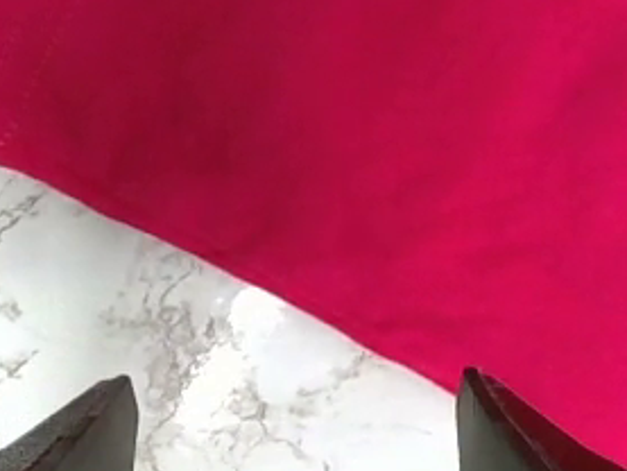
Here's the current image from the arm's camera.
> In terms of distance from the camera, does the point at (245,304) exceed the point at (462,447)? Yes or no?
yes
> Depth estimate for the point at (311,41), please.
0.162 m
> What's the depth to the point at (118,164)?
0.165 m
